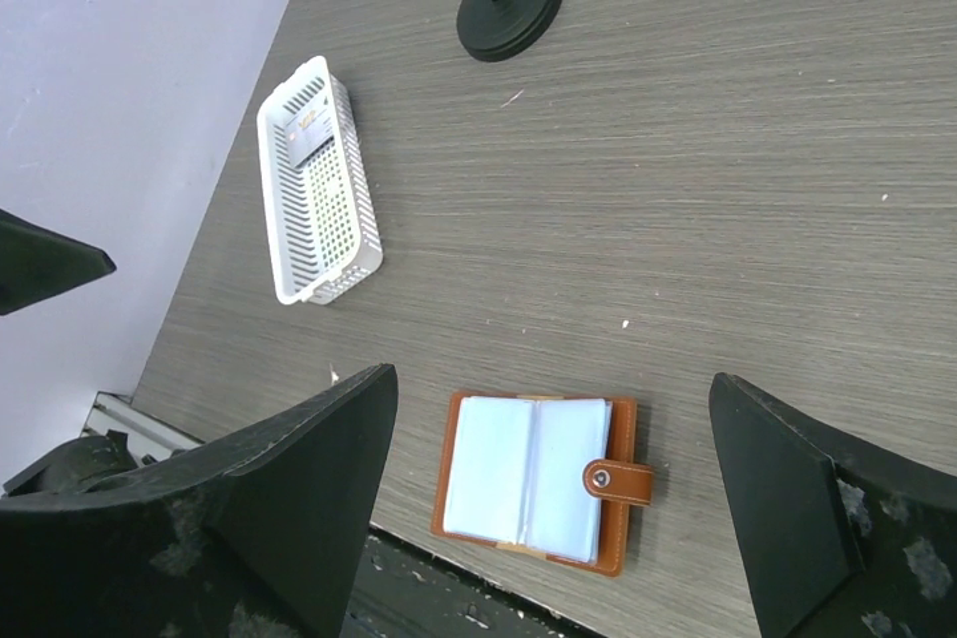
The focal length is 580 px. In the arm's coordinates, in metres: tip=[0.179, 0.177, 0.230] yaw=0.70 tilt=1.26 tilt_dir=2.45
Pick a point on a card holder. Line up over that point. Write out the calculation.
Card holder: pixel (616, 479)
Where the gripper would land: (740, 460)
Offset right in the picture ≈ -0.059 m
Offset up in the picture ≈ -0.011 m
Picture right, in the arm's axes = (cos(yaw), sin(yaw)) = (cos(0.70), sin(0.70)) = (0.765, 0.644)
Picture up, in the arm's axes = (-sin(yaw), cos(yaw)) = (-0.644, 0.765)
Move = offset right · picture right + offset up · picture up = -0.059 · (0.765, 0.644) + (-0.011) · (-0.644, 0.765) = (-0.038, -0.046) m
New position = tip + move = (0.179, 0.177) + (-0.038, -0.046) = (0.141, 0.131) m
Length of the move = √((-0.038)² + (-0.046)²) = 0.060 m
Lined up before moving (within 0.02 m)? 0.060 ≥ 0.02, so no
